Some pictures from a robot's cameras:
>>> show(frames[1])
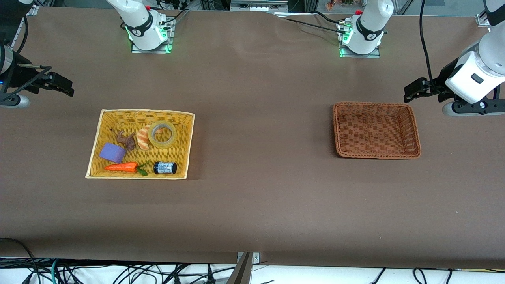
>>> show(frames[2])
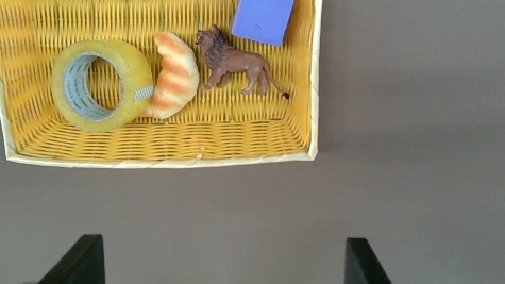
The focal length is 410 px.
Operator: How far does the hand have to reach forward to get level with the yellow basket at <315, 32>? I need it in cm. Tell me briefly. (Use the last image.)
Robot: I'd say 32.7 centimetres.
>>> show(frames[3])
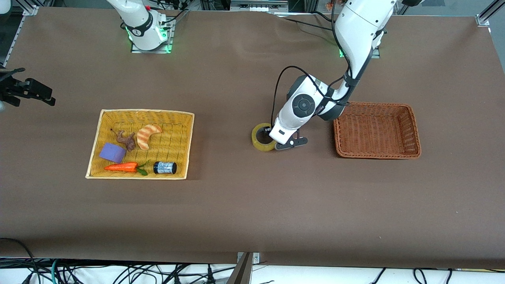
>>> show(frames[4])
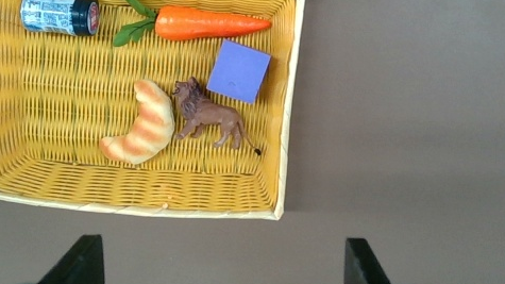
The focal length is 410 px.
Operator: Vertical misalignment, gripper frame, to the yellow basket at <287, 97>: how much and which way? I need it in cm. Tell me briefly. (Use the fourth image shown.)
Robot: Should be 2.2 centimetres up.
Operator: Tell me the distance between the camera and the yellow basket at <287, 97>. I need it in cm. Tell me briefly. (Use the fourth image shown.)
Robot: 48.8 centimetres from the camera.
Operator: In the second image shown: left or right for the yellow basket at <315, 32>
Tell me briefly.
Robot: Looks like right.
